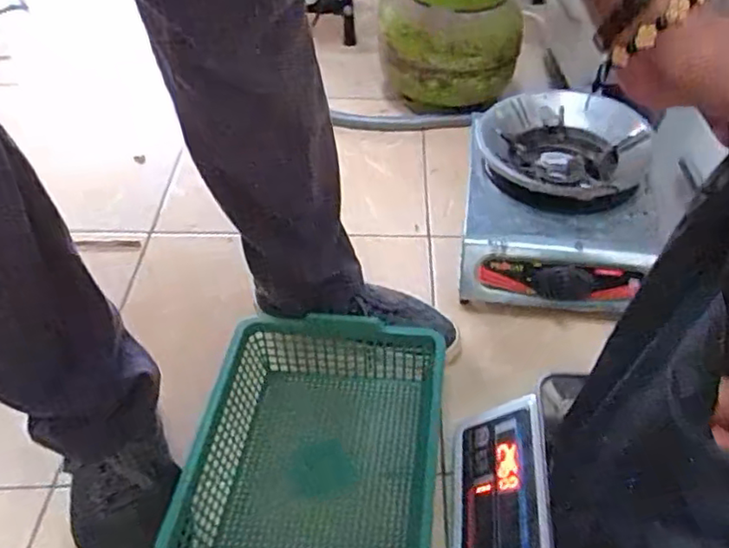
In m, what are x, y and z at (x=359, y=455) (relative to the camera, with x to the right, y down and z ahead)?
(-0.004, 0.205, 0.655)

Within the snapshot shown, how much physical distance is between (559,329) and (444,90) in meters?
0.50

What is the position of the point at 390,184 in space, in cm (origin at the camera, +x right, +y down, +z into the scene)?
(5.1, -14.5, 103.2)

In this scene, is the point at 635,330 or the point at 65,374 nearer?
the point at 635,330

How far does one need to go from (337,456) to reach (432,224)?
1.427 feet

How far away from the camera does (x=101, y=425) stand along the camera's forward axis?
56.7cm

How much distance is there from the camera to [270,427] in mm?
689

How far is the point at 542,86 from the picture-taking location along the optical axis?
128.0 centimetres

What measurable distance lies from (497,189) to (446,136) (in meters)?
0.28

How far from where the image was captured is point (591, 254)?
744 mm

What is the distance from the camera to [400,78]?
3.666 feet

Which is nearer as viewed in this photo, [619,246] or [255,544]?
[255,544]

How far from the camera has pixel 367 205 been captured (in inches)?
39.37

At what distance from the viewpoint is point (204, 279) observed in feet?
3.17

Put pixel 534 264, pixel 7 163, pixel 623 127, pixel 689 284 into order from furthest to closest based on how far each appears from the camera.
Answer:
pixel 623 127 > pixel 534 264 > pixel 7 163 > pixel 689 284

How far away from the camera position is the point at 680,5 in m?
0.30

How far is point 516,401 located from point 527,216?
293mm

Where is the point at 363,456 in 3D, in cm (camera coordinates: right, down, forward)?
(0.0, 20.5, 65.4)

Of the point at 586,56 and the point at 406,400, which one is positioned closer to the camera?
the point at 406,400

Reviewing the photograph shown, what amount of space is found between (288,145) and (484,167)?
0.35 m

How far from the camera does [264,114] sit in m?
0.57

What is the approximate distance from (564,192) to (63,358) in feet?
2.04

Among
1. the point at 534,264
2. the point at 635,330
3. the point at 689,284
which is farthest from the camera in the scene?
the point at 534,264
